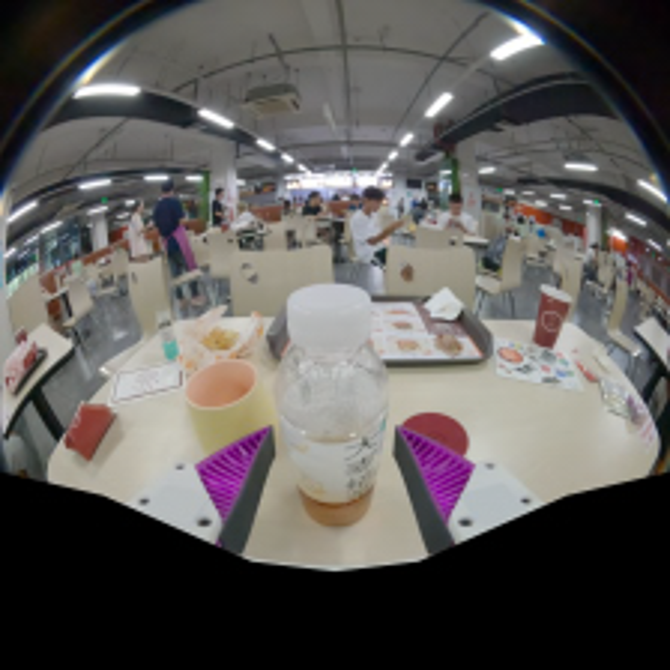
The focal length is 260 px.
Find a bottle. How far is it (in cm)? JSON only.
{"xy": [330, 393], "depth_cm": 12.1}
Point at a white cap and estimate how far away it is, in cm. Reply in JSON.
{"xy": [321, 318], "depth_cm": 11.1}
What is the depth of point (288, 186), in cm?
699.7
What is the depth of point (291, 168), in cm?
676.4
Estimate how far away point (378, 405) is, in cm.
13.2
